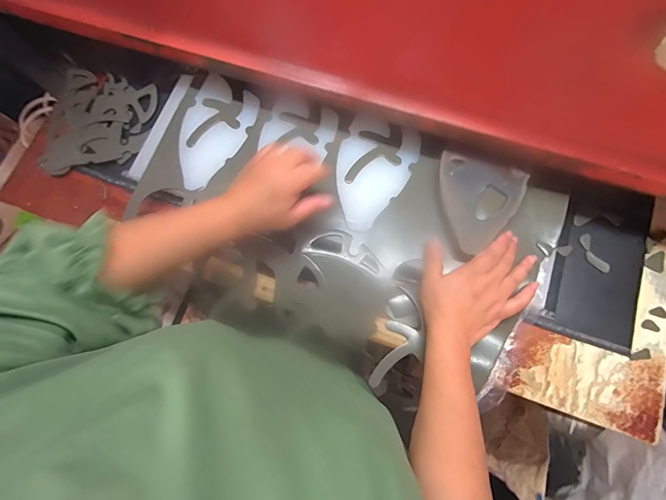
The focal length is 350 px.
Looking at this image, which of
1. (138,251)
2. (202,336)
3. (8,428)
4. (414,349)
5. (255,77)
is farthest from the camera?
(255,77)

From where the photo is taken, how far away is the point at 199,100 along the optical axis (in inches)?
21.64

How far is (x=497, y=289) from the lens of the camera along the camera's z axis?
0.42 metres

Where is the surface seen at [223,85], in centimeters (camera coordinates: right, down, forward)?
(-17.0, -25.5, 54.8)

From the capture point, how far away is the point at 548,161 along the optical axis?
431 millimetres

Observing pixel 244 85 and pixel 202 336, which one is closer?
pixel 202 336

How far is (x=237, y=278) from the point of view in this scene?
0.48 meters

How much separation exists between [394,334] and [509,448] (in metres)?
0.57

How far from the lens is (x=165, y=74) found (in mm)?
608

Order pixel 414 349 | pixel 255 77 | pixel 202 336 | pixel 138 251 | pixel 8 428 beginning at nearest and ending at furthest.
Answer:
pixel 8 428
pixel 202 336
pixel 138 251
pixel 414 349
pixel 255 77

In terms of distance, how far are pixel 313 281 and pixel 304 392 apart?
0.637 feet

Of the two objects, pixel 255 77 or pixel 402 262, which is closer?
pixel 402 262

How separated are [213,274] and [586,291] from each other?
50.7 cm

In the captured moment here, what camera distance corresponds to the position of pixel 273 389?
274 millimetres

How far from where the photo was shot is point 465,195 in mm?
463

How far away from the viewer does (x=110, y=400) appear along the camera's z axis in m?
0.23

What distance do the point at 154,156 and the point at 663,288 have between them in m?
0.74

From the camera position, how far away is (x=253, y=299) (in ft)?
1.57

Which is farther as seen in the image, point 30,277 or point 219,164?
point 219,164

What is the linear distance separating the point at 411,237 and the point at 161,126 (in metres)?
0.41

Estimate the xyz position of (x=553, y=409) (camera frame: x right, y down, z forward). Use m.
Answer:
(0.278, 0.201, 0.447)

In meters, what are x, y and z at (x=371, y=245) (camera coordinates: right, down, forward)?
(0.051, -0.005, 0.468)

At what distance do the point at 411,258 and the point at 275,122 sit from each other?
0.938 ft
